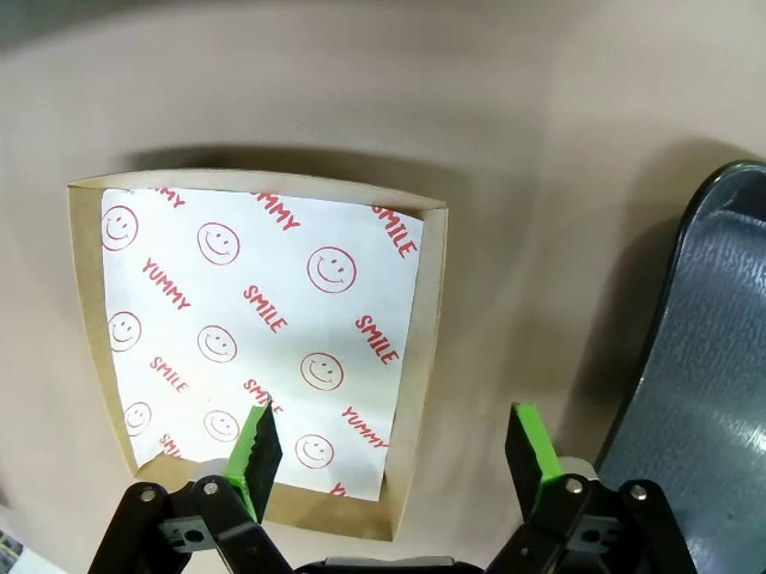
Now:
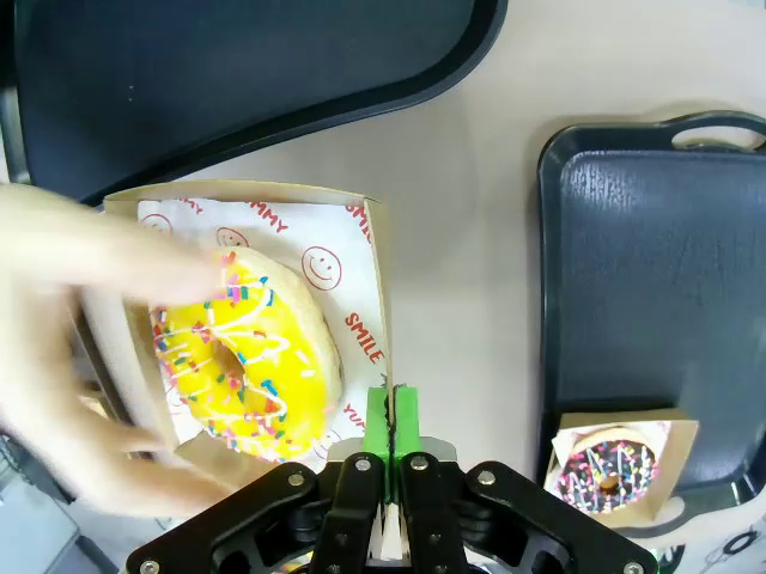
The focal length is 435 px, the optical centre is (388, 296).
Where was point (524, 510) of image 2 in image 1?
on the gripper
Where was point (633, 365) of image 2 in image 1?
hidden
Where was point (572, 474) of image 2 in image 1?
out of view
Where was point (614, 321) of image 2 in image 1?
[669, 477]
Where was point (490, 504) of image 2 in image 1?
on the gripper
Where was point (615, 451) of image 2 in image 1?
out of view
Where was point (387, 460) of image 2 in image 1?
on the gripper
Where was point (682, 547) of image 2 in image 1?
out of view
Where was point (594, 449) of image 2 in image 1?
out of view
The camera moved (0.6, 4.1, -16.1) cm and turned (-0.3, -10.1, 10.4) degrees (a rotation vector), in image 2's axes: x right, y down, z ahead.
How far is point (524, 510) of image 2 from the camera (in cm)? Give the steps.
Same point in image 1: it moves with the camera, so can't triangulate
Estimated depth: about 8.2 cm
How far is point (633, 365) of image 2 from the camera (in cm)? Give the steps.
Same point in image 1: hidden, so can't triangulate
Estimated depth: about 31.5 cm
